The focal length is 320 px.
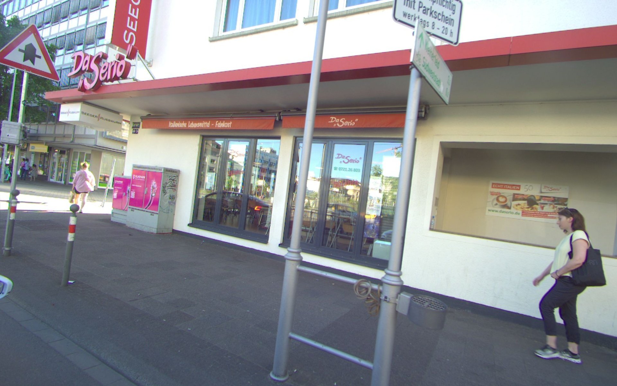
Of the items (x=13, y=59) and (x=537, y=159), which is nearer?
(x=13, y=59)

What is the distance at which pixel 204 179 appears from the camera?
28.8 feet

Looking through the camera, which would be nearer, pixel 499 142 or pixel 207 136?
pixel 499 142

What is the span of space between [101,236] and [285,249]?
14.0 feet

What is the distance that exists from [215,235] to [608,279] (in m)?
7.28

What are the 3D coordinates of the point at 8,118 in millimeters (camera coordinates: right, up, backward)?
(-21297, 5622, -22427)

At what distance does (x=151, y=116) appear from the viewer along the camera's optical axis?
356 inches

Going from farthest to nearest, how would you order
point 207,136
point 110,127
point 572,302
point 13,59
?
point 110,127 > point 207,136 > point 13,59 > point 572,302

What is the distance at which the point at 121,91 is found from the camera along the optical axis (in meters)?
7.55

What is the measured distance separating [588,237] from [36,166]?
40.2 meters

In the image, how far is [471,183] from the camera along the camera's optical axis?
7078 millimetres

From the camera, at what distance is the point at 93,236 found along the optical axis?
7.19 m

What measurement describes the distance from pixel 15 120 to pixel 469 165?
29.1m

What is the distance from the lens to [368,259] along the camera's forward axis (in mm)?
6120

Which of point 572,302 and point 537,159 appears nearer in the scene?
point 572,302

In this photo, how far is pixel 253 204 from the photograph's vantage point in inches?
441

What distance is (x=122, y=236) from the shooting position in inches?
299

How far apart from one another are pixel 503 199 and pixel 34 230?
10308 millimetres

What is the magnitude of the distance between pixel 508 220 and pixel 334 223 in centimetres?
366

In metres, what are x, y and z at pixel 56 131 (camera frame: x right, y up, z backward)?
(-22.87, 6.08, -28.61)

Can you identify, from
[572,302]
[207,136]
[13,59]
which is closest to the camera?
[572,302]

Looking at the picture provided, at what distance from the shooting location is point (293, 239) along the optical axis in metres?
7.41

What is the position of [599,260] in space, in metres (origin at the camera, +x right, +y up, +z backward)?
(3.19, -0.63, -3.49)
